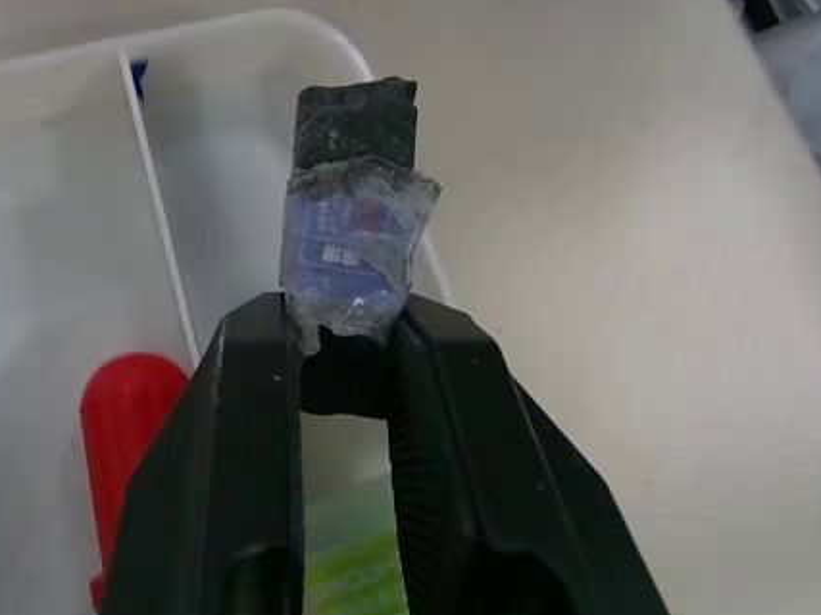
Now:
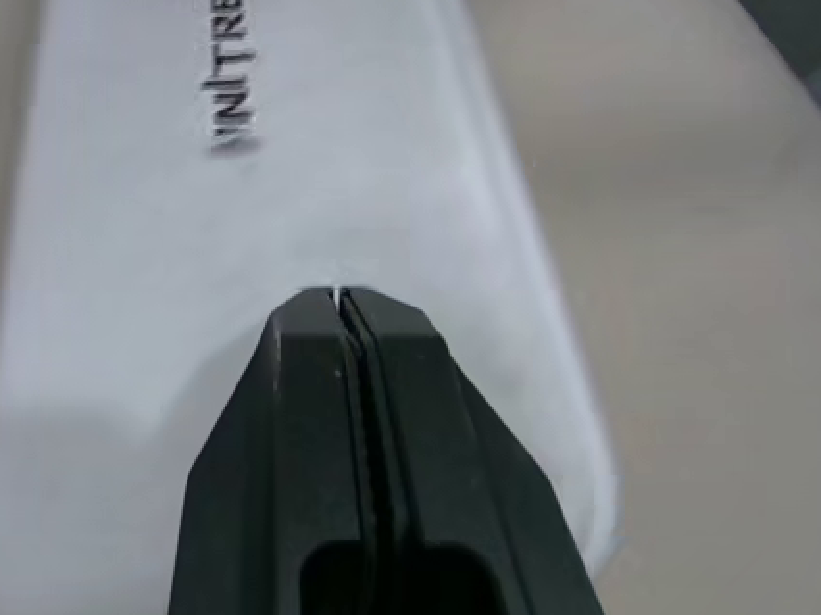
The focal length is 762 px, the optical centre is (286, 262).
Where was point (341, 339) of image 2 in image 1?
on the gripper
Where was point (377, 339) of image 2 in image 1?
on the gripper
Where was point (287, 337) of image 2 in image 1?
on the gripper
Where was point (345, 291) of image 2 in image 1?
moved
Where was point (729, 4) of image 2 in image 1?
[820, 282]
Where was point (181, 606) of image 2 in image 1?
on the gripper
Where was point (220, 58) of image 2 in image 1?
out of view
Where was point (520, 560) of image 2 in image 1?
on the gripper
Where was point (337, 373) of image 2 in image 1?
on the gripper
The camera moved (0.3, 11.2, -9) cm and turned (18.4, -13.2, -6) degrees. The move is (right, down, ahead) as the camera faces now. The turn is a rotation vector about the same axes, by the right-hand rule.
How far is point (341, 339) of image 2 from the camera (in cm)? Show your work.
Same point in image 1: it moves with the camera, so can't triangulate
Depth ≈ 7.7 cm
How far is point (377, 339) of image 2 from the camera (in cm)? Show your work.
Same point in image 1: it moves with the camera, so can't triangulate
Depth ≈ 7.5 cm
